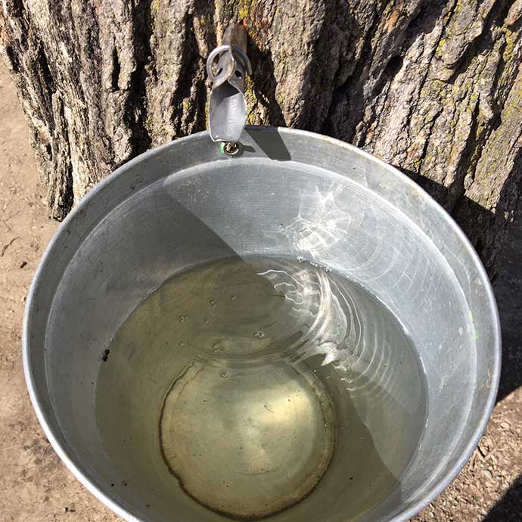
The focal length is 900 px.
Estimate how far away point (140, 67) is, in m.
0.608
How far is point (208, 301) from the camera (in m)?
0.720
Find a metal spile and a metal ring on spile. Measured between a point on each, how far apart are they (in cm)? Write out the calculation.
Metal spile: pixel (229, 85), depth ≈ 57.3 cm
Metal ring on spile: pixel (234, 54), depth ≈ 56.1 cm
Offset in the image plane ≈ 1.7 cm
Depth offset = 57.3 - 56.1 = 1.2 cm
Total distance = √(offset in the image plane² + depth offset²) = √(1.7² + 1.2²) = 2.1 cm
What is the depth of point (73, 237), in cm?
58.2
